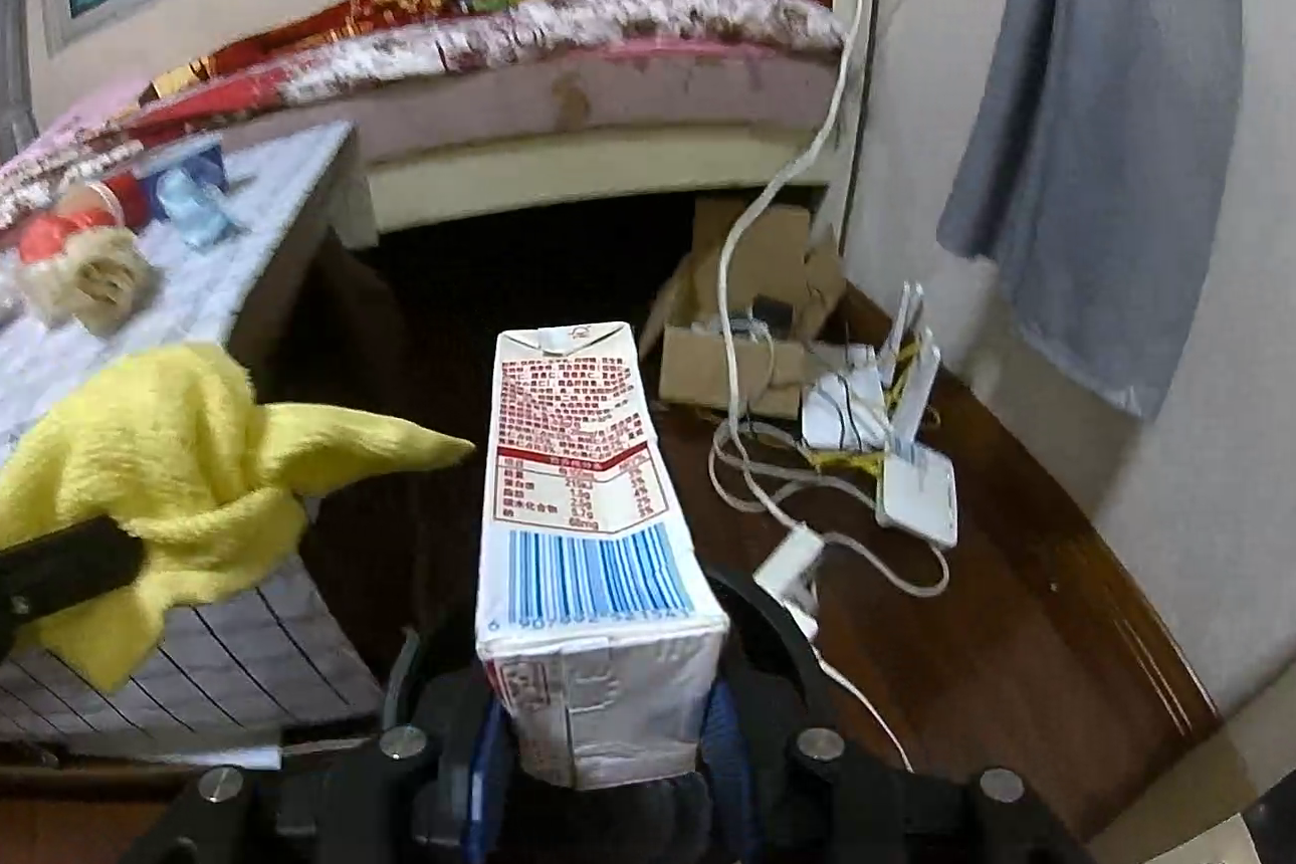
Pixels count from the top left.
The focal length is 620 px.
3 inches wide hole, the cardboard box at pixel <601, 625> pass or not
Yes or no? Yes.
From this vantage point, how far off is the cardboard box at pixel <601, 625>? The cardboard box at pixel <601, 625> has a depth from the camera of 3.4 inches.
